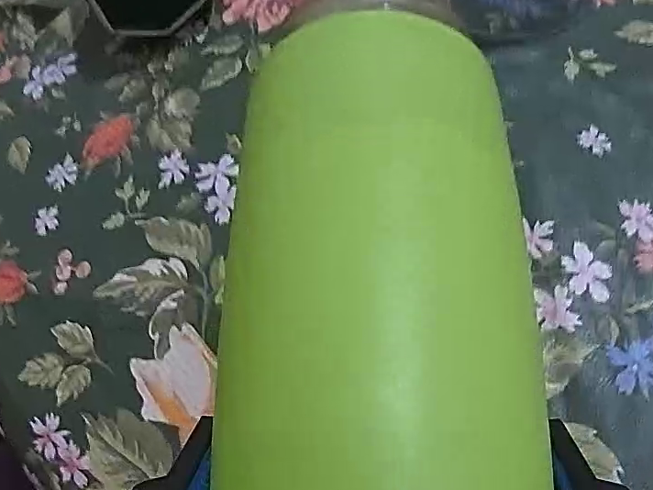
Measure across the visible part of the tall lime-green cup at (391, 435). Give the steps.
Real size ≈ 5.5 cm
Edges: (214, 438), (547, 433)
Size in the image = sqrt((547 - 214)^2 + (438 - 433)^2) = 333 px
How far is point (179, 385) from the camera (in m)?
0.147
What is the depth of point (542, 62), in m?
0.175
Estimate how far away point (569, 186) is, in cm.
15.6
